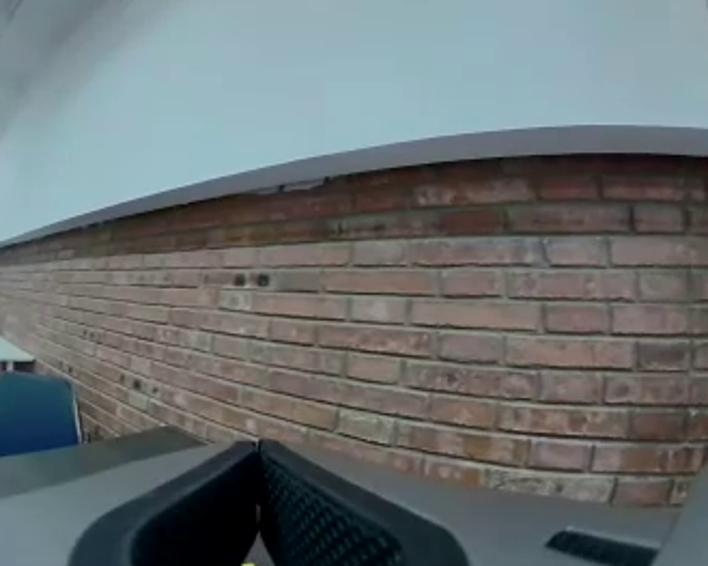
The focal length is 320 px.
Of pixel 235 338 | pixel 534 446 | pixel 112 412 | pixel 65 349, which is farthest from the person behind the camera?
pixel 65 349

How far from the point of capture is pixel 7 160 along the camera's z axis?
1.568 metres

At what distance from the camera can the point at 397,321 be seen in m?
0.679

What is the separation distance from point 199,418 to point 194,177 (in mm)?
660

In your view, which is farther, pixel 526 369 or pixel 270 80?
pixel 270 80

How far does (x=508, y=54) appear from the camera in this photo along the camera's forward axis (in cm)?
54.0

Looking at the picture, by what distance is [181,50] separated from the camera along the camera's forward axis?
865 mm

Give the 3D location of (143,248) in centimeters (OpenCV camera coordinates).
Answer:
(-72.3, -12.5, 96.4)

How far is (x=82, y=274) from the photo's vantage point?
43.05 inches

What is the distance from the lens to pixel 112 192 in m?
0.864

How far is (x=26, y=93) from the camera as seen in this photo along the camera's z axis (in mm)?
1713

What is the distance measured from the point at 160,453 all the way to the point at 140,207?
0.765m

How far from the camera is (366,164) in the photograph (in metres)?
0.674

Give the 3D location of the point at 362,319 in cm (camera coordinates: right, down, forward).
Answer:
(1.9, 7.7, 69.9)

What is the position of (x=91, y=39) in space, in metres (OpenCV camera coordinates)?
(-1.484, -1.544, 1.269)

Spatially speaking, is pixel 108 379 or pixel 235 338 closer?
pixel 235 338

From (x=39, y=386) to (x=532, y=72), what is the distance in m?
1.572

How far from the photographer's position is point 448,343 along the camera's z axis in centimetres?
64.5

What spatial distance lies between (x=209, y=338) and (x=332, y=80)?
2.333 feet

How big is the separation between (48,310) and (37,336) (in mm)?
209

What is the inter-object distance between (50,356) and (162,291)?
960mm

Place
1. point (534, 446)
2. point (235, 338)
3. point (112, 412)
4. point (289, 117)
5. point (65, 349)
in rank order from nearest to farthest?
point (534, 446)
point (289, 117)
point (235, 338)
point (112, 412)
point (65, 349)

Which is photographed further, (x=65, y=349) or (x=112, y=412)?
(x=65, y=349)
